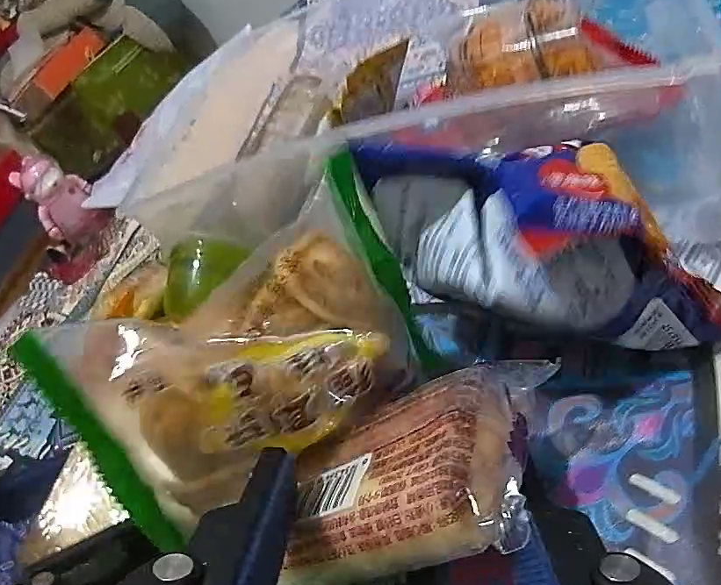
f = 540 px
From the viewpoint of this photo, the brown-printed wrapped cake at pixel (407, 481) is 10 cm away.
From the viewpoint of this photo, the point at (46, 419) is 32 cm away.
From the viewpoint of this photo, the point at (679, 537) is 10 cm away.
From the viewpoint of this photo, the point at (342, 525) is 10 cm away.
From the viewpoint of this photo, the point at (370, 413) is 12 cm away.
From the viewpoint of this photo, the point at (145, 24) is 141 cm away.
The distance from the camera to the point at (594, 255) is 11 cm.
